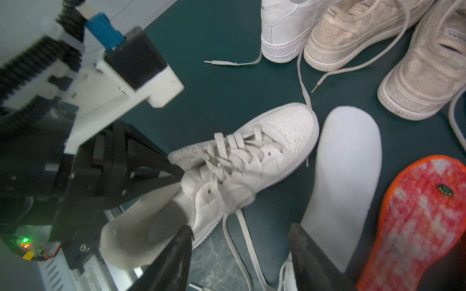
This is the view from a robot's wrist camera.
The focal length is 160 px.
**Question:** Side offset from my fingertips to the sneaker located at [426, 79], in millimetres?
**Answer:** About 238 mm to the right, I think.

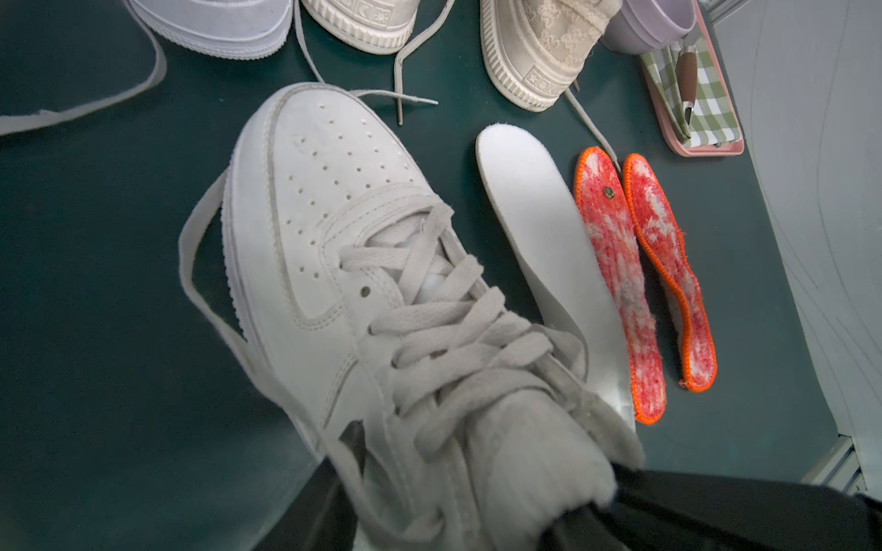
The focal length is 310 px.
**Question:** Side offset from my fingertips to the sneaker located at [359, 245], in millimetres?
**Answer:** About 29 mm to the left, I think.

